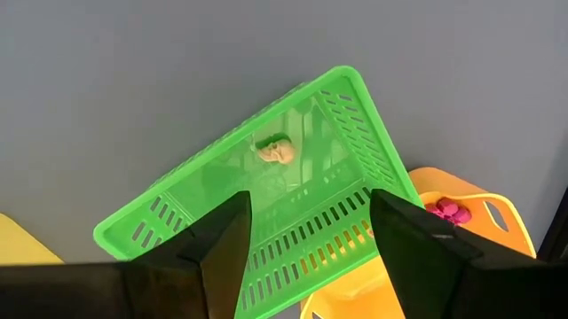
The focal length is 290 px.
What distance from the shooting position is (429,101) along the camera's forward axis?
20.0 cm

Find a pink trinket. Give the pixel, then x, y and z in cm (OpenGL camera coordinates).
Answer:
(448, 210), at (13.1, -4.1, -22.7)

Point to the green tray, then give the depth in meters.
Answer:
[223, 190], 0.204 meters

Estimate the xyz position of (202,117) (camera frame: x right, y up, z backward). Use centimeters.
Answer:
(-5.0, 2.6, -18.3)

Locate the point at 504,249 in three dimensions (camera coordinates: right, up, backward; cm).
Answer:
(4.9, -2.0, -6.3)

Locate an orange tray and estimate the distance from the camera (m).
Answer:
[484, 217], 0.215 m

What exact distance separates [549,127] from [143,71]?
295mm

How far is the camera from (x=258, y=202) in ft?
0.696

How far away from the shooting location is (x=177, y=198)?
0.200 metres

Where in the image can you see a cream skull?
(276,151)

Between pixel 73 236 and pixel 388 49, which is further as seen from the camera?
pixel 73 236

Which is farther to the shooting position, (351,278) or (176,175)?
(351,278)

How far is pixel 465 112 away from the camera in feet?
0.682

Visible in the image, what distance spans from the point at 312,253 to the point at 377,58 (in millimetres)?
135

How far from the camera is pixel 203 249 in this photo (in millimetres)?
64

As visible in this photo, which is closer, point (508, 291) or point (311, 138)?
point (508, 291)

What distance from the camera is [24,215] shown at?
7.62 inches

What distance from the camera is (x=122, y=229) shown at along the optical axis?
155 millimetres

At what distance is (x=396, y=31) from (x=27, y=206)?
0.867ft

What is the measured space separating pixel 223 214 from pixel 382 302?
224 mm

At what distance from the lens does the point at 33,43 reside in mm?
154
